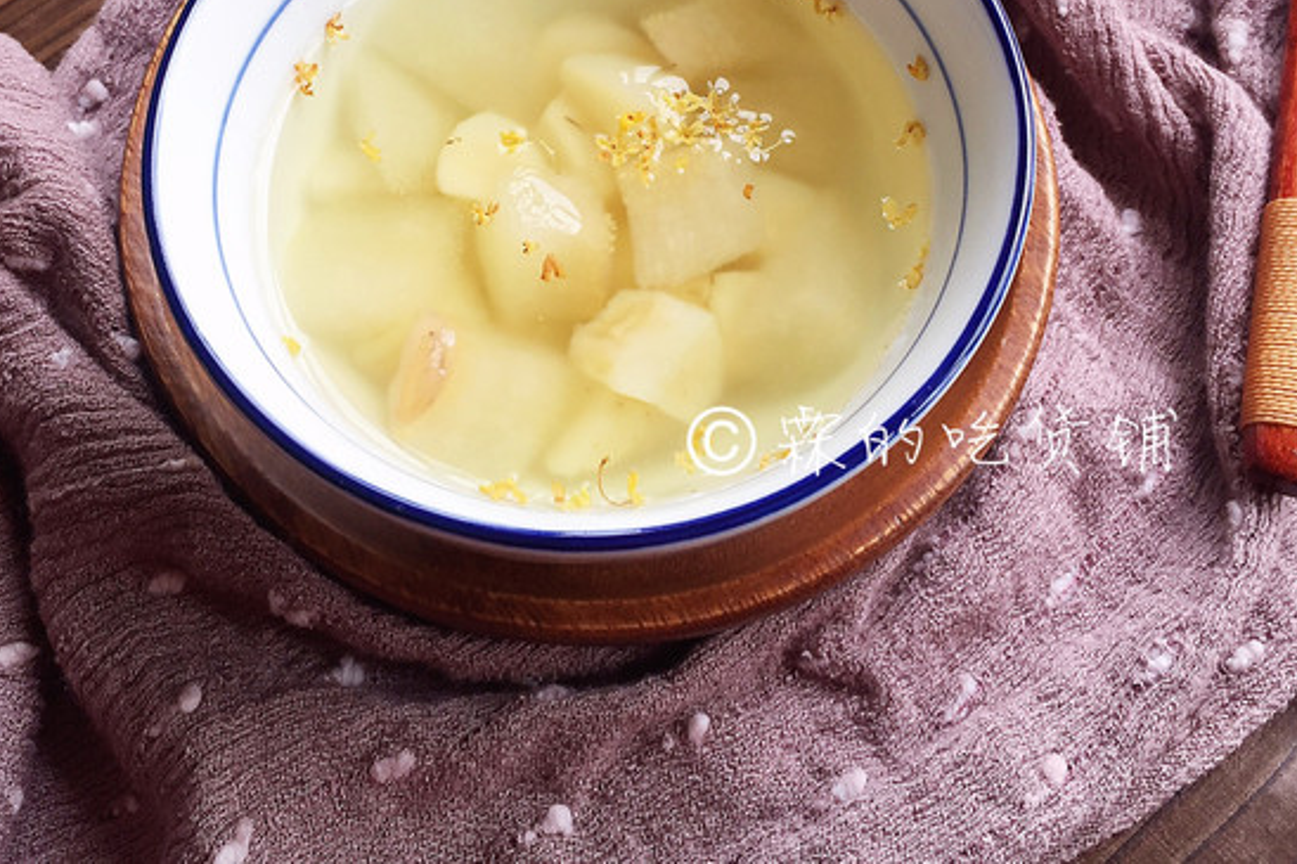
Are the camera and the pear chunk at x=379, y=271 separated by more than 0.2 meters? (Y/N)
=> Y
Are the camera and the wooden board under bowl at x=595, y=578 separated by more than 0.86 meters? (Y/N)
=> N
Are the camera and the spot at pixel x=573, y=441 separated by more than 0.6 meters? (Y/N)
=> N
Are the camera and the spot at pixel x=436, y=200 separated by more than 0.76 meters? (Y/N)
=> N
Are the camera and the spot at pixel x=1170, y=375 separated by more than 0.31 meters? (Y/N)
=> Y
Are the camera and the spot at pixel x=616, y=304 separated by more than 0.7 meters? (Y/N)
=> N
